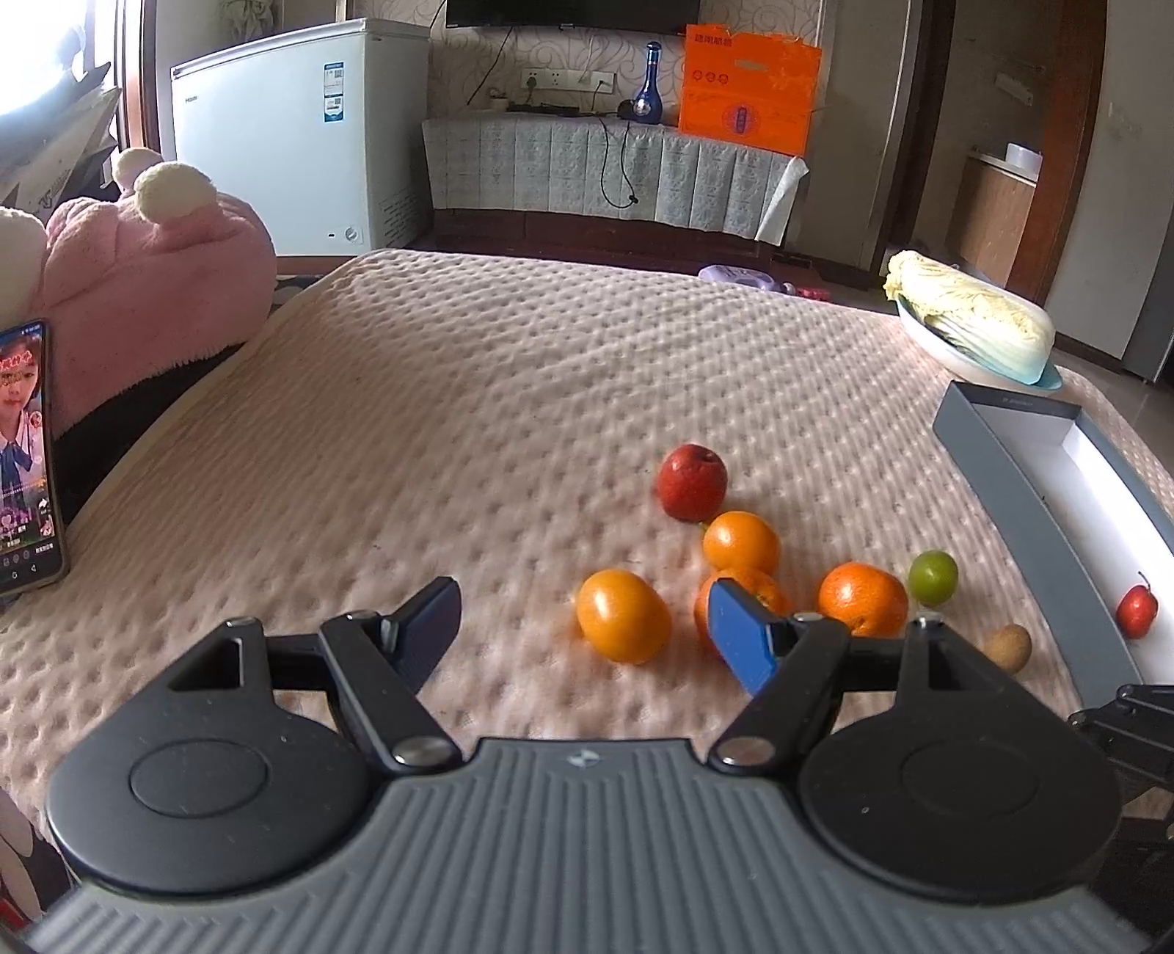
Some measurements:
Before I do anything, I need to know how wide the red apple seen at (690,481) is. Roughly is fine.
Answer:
33 millimetres
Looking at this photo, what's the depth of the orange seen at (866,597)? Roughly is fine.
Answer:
190 millimetres
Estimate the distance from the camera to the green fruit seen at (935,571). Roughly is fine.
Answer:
214 millimetres
